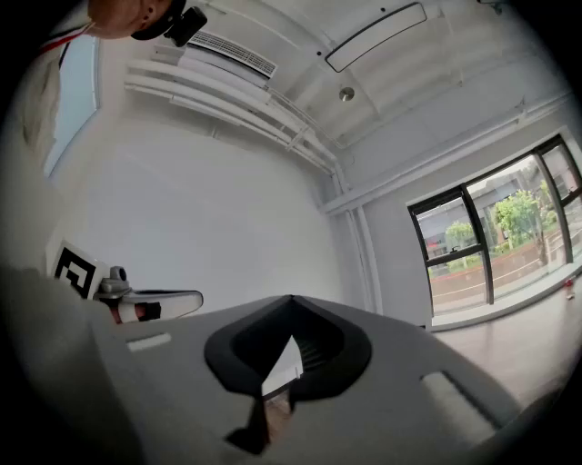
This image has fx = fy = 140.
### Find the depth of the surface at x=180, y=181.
About 0.89 meters.

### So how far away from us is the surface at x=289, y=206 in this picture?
I'd estimate 1.64 meters.

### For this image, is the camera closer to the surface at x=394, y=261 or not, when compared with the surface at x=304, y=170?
Yes.

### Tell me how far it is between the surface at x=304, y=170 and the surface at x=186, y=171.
Just about 1.71 meters.

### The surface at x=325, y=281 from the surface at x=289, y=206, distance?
I'd say 1.02 meters.

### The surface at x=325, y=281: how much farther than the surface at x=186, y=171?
Around 0.67 meters deeper.

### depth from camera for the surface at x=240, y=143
1.44 meters, roughly.

